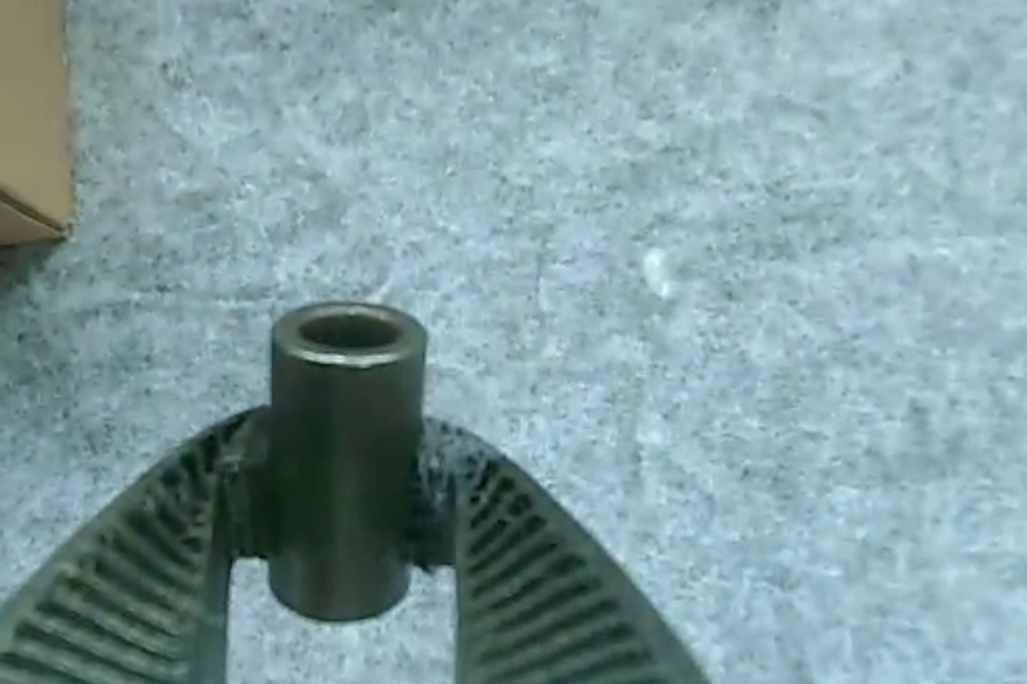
Question: The black sleeve at x=346, y=427 is how far from the camera?
Answer: 4.1 inches

Question: How long is the black sleeve at x=346, y=427?
Answer: 1.5 inches

Question: Judging by the image, how wide do you think the black sleeve at x=346, y=427 is?
Answer: 0.7 inches

